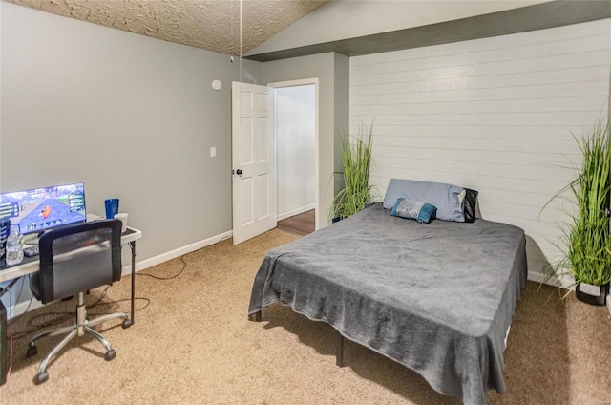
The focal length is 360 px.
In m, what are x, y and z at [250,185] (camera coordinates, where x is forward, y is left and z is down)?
(4.69, 0.71, -0.22)

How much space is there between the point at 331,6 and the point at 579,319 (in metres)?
3.56

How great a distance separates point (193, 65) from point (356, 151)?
213cm

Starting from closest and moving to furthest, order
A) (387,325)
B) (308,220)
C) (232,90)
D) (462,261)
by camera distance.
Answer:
(387,325) < (462,261) < (232,90) < (308,220)

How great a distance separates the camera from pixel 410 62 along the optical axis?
13.1 feet

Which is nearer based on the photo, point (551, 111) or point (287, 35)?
point (551, 111)

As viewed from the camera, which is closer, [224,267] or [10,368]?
[10,368]

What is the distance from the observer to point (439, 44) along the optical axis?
375 cm

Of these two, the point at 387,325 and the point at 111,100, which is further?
the point at 111,100

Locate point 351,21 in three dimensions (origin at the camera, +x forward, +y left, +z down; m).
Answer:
(3.59, -0.46, -1.79)

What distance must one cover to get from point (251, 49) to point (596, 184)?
12.3 ft

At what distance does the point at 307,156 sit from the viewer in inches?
249

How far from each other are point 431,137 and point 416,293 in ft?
7.91

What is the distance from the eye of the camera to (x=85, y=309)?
2674 mm

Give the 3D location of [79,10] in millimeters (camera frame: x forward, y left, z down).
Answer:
(2891, 1798, -1532)

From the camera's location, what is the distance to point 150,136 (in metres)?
3.68

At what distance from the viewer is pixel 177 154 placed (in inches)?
156

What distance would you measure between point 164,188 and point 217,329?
1.84m

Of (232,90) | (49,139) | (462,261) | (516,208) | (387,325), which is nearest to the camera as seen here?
(387,325)

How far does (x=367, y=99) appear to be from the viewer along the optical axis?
174 inches

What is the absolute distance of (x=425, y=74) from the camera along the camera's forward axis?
3.90m

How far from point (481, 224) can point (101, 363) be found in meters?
3.19

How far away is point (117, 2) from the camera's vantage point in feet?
9.57
